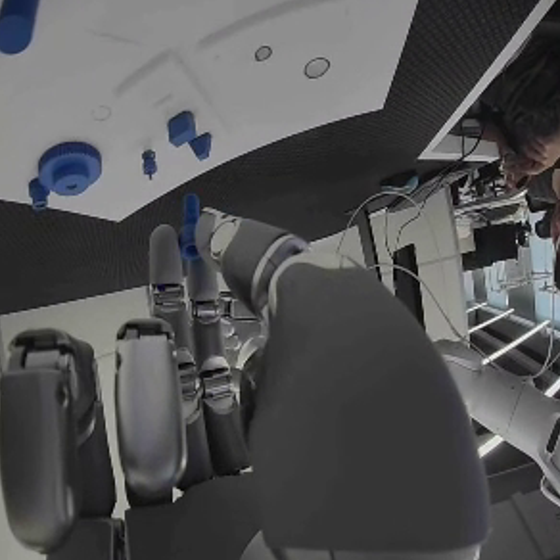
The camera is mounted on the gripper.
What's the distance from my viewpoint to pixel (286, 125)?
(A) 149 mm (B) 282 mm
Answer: B
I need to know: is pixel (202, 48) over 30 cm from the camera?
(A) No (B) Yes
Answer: A
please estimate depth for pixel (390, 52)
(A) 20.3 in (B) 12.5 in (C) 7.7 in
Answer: C
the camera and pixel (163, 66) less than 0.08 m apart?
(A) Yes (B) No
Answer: B
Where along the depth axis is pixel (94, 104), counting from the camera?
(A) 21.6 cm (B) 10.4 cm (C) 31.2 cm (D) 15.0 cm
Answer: D
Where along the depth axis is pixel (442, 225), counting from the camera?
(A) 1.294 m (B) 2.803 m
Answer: A
